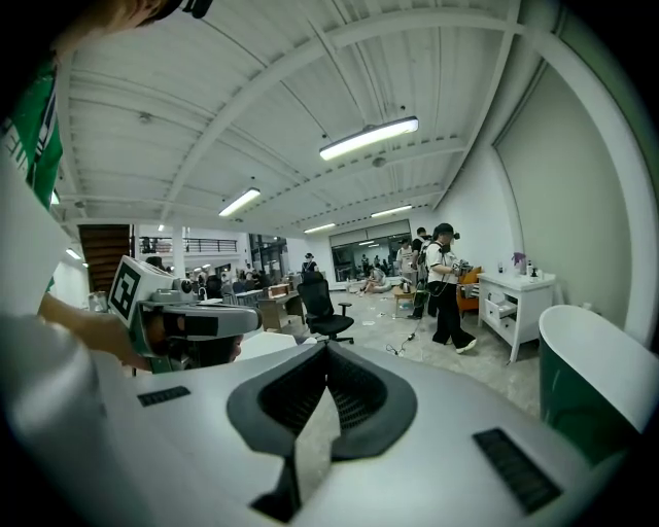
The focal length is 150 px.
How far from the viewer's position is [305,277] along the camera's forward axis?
2.29 meters

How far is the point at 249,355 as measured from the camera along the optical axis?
1.14 meters

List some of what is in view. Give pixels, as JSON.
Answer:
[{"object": "dust bag", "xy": [310, 444]}]

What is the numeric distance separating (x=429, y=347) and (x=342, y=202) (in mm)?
3844

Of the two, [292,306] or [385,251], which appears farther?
[385,251]

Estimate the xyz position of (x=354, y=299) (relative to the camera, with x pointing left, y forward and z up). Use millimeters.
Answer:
(-854, 4874, -1042)

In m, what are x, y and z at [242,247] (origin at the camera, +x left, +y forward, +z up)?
(3.043, 5.113, 0.677)

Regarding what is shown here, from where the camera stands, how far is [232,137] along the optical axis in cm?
136.0

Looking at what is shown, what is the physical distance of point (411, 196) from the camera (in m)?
3.64

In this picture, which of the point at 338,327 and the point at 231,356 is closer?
the point at 231,356

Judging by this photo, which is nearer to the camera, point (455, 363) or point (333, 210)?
point (455, 363)

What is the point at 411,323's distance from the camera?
2.39m

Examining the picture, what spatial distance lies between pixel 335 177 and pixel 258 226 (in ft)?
9.45

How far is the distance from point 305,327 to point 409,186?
165.29 inches

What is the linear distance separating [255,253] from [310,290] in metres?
3.76

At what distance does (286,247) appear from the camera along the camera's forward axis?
4905 mm

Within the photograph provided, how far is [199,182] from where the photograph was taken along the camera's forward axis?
1.99 metres

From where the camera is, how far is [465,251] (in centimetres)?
284.7
